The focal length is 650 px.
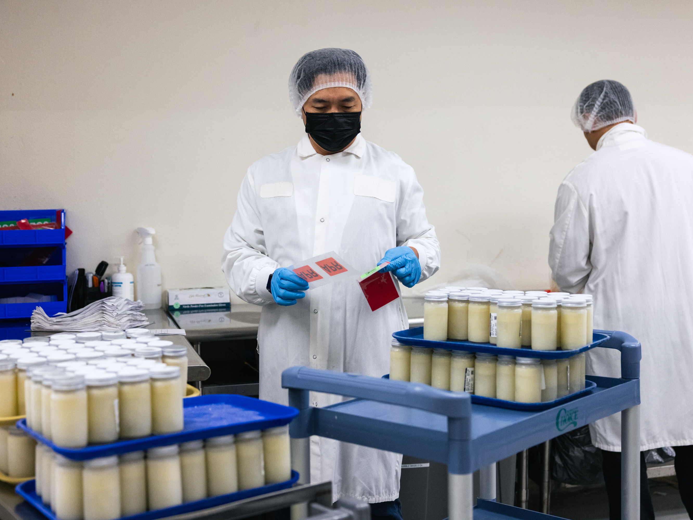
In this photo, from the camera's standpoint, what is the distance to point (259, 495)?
3.52 feet

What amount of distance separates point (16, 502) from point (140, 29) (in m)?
2.43

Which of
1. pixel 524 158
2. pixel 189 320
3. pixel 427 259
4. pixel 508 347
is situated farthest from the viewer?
pixel 524 158

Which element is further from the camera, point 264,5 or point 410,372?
point 264,5

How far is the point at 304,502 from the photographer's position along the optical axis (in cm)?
112

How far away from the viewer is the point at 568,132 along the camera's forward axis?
371cm

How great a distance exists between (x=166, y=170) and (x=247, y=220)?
1.01 metres

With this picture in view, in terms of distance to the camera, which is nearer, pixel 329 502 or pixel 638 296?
pixel 329 502

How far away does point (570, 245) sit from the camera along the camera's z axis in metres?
2.53

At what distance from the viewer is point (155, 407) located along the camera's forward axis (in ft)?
3.34

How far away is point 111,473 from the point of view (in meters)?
0.95

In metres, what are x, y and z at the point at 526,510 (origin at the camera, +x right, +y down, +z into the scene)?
(0.47, 0.65, 1.71)

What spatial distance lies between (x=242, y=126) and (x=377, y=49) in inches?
32.3

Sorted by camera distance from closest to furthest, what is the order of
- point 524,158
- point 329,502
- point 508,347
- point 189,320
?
point 329,502, point 508,347, point 189,320, point 524,158

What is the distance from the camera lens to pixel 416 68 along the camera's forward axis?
3.43 meters

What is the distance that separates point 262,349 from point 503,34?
7.71 feet

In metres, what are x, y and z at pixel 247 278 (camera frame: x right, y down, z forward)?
(-0.32, 0.06, 2.09)

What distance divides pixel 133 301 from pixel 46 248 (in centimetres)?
43

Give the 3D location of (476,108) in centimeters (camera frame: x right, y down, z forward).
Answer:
(71, -82, 355)

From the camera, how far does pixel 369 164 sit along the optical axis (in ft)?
7.32

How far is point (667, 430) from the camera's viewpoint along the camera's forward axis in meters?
2.41

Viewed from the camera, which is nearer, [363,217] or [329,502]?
[329,502]

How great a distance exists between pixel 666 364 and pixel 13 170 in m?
2.79
